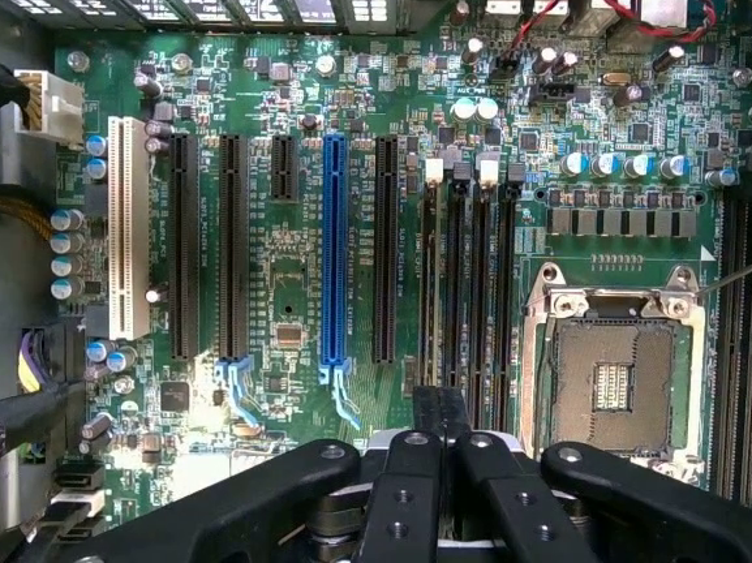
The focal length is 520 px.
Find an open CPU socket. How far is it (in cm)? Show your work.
Location: (618, 381)
Edges: (522, 362), (703, 370)
Apparent size = √((703 - 522)² + (370 - 362)²) = 181 px
Physical size ≈ 7.6 cm
Distance from the camera = focal length × physical size / apparent size = 520 × 7.6 / 181 = 21.8 cm
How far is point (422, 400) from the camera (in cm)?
14.1
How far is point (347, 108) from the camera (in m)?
0.207
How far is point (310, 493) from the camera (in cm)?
9.4
